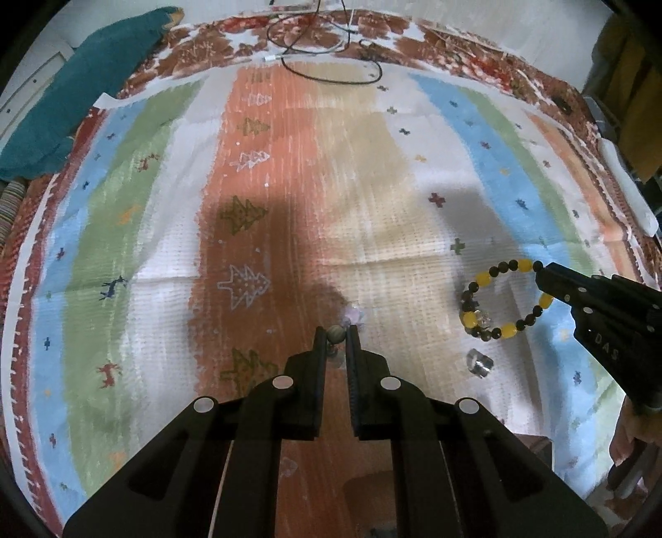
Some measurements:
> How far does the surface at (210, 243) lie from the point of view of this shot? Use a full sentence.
The surface at (210, 243) sits 19.3 cm from the camera.
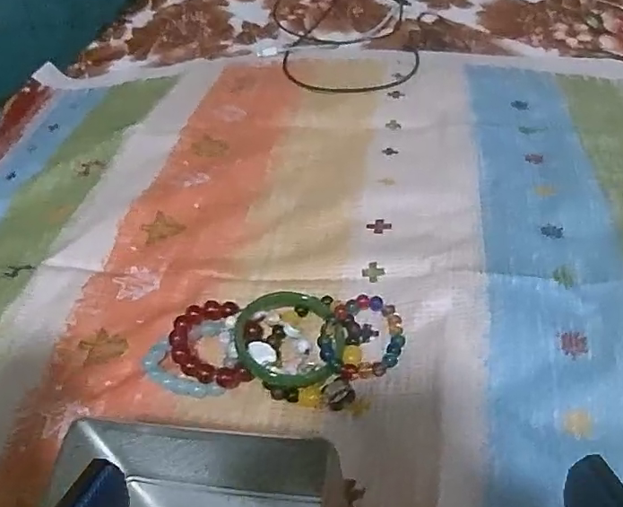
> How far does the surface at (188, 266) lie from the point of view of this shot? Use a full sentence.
The surface at (188, 266) sits 43.5 cm from the camera.
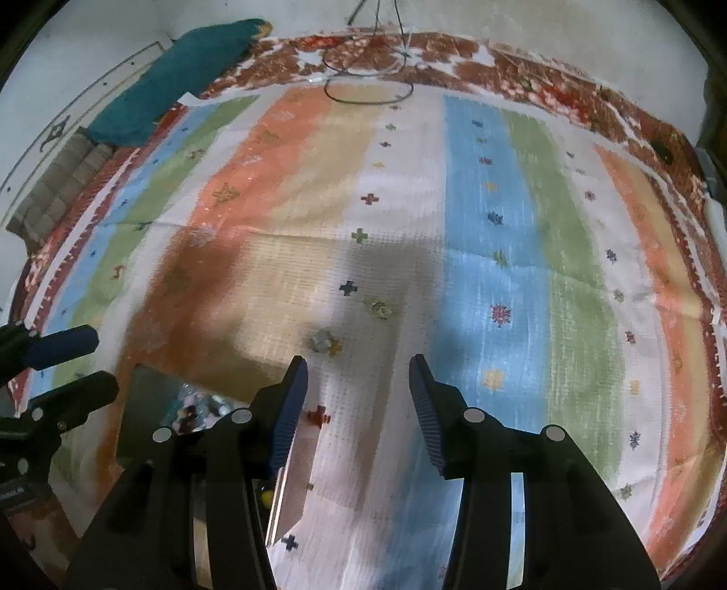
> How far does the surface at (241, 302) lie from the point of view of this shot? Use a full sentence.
The surface at (241, 302) sits 24.7 cm from the camera.
